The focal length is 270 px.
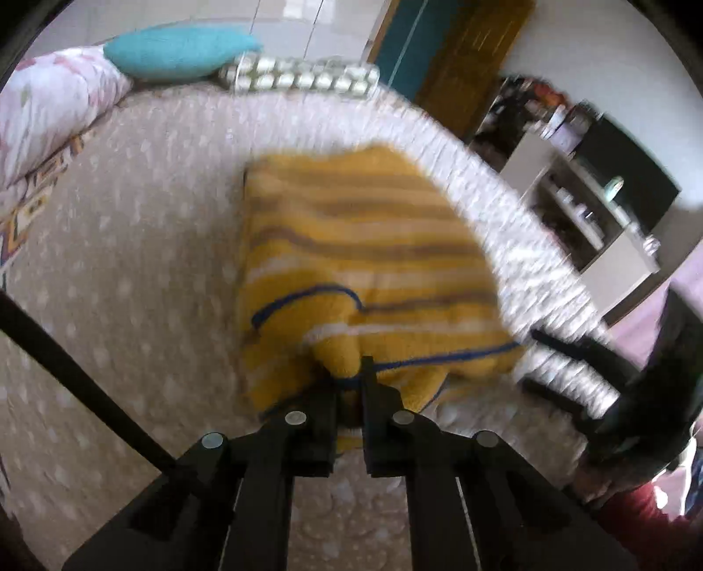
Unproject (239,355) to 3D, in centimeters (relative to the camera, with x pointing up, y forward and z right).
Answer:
(-4.0, 16.7, -7.4)

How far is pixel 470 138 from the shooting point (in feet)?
6.849

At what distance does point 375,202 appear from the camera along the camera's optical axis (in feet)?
0.684

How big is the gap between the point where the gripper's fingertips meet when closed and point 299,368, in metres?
0.024

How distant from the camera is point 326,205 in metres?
0.193

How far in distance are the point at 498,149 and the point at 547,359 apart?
7.527ft

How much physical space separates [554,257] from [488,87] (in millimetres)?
2438

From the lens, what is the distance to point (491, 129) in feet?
5.892

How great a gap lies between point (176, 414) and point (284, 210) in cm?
14.9

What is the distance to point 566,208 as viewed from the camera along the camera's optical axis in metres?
1.182

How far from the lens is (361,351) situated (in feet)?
0.441

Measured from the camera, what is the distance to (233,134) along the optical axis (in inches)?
13.17

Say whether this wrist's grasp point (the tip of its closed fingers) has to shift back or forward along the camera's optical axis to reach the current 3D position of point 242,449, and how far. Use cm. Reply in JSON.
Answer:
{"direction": "back", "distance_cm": 6.2}

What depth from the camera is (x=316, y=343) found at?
124 mm

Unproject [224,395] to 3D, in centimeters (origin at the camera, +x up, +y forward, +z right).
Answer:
(-6.3, 14.8, -7.8)

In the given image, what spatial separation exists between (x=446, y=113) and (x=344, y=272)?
120.44 inches

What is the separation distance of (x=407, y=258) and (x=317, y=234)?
65 mm

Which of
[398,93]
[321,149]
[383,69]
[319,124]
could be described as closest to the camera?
[321,149]

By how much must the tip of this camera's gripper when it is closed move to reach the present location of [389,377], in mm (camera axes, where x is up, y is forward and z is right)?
(-9, 7, 21)

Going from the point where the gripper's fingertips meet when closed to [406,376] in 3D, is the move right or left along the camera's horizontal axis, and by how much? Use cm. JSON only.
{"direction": "right", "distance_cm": 3.1}

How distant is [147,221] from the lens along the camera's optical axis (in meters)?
0.202

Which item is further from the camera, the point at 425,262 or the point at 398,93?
the point at 398,93

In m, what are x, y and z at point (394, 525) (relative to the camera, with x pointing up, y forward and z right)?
(-0.146, 0.123, 0.028)

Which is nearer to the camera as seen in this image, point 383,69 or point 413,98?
point 383,69

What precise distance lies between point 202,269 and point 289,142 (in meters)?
0.263

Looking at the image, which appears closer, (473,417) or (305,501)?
(305,501)

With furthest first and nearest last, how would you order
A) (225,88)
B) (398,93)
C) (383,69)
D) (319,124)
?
(398,93) → (383,69) → (225,88) → (319,124)
